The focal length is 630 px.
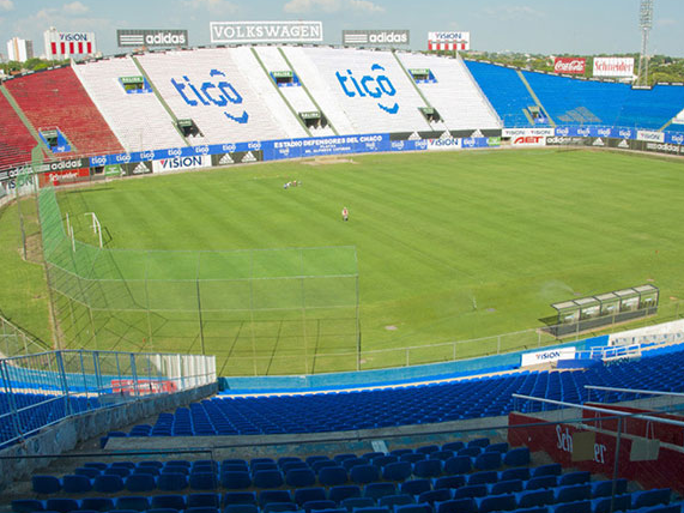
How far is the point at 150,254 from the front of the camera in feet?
96.1

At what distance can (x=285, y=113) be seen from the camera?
72549 mm

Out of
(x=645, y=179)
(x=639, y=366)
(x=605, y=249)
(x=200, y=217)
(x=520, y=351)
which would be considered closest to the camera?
(x=639, y=366)

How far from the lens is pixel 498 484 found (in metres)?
7.96

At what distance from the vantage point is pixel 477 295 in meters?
27.5

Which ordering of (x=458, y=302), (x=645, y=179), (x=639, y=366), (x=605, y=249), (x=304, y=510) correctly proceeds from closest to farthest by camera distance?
(x=304, y=510)
(x=639, y=366)
(x=458, y=302)
(x=605, y=249)
(x=645, y=179)

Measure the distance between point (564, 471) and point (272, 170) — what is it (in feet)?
172

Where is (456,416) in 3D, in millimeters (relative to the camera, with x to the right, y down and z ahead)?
(2381, 3303, 13000)

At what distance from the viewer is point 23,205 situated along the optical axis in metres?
46.1

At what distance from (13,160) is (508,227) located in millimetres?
40774

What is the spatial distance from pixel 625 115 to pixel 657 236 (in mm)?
44372

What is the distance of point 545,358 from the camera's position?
22.1 meters

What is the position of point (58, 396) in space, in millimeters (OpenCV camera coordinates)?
(-5916, 2908, 13381)

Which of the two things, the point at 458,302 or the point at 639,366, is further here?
the point at 458,302

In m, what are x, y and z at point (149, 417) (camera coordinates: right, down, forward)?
(-4.78, 4.00, 15.88)

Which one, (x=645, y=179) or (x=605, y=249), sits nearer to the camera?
(x=605, y=249)

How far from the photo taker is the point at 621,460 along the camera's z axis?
833 centimetres

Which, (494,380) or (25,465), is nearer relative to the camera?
(25,465)

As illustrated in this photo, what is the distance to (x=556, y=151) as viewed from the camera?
69056 millimetres

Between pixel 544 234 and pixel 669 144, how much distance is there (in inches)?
1532

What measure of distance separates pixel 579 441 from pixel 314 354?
1615cm

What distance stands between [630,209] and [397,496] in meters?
39.9

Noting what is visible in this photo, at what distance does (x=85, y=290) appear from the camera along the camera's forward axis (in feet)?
76.0
